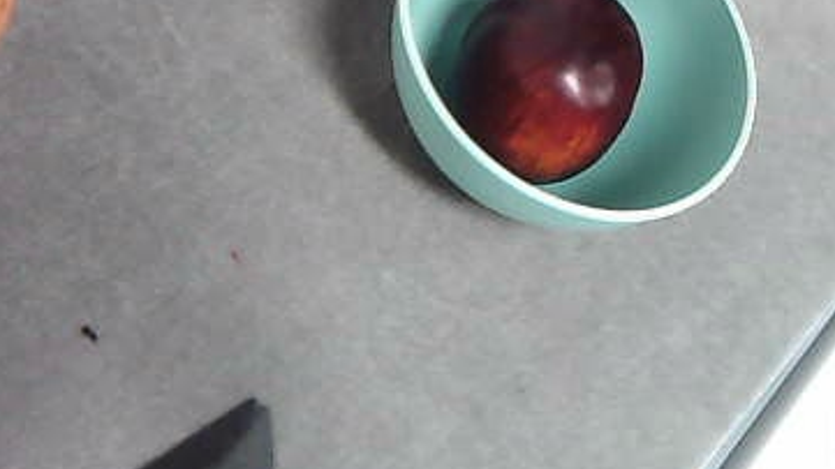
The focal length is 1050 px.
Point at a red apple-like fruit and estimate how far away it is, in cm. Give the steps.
Location: (547, 88)
Opposite edges: (477, 16), (620, 130)
Span in pixels = sqrt((620 - 477)^2 + (130 - 16)^2) = 183 px
Actual span ≈ 5.7 cm
Distance = focal length * actual span / span in pixels = 1050 * 5.7 / 183 = 32.7 cm
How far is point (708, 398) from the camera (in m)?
0.355
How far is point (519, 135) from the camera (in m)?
0.316
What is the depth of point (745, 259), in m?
0.384
